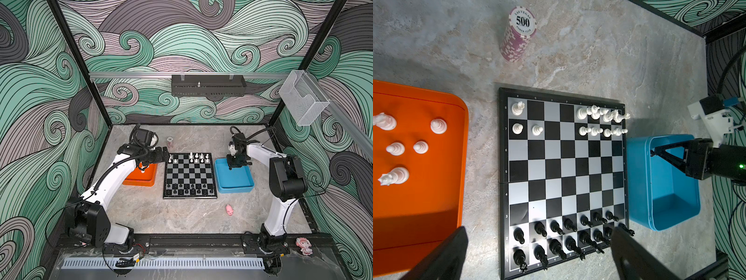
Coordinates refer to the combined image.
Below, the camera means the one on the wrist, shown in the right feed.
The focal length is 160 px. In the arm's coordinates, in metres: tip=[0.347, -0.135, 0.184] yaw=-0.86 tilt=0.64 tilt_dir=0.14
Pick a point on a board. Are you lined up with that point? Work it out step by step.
Board: pixel (562, 170)
Where the gripper would land if it went straight down: (496, 184)
Gap right in the picture: about 0.116 m
Gap up in the picture: about 0.019 m
Picture right, in the arm's axes = (cos(yaw), sin(yaw)) = (cos(-0.86), sin(-0.86)) = (0.652, -0.758)
Picture up, in the arm's axes = (-sin(yaw), cos(yaw)) = (0.758, 0.652)
Move = gap right * picture right + gap up * picture up = 0.116 * (0.652, -0.758) + 0.019 * (0.758, 0.652) = (0.090, -0.076) m
New position = tip + move = (0.347, -0.135) + (0.090, -0.076) = (0.437, -0.211) m
Distance to move = sqrt(0.090^2 + (-0.076)^2) = 0.118 m
Lined up (within 0.02 m)? 0.118 >= 0.02, so no
